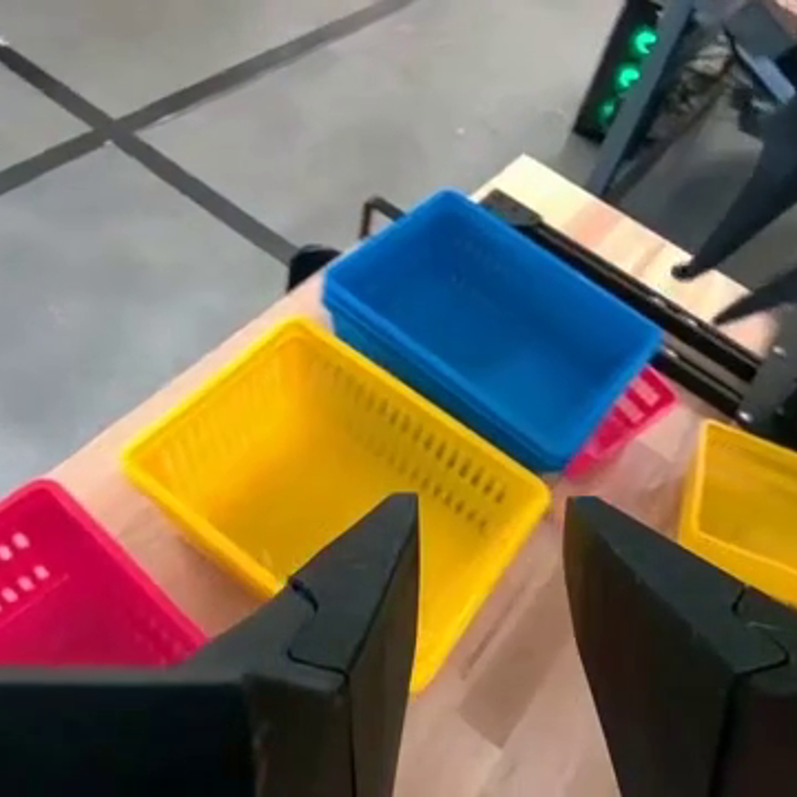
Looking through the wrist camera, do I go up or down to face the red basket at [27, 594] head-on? down
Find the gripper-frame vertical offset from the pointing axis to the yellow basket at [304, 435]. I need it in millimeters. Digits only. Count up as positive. -114
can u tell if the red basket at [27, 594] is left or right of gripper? left
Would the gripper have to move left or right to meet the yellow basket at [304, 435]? left
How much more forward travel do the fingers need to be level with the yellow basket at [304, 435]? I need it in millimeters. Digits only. 317
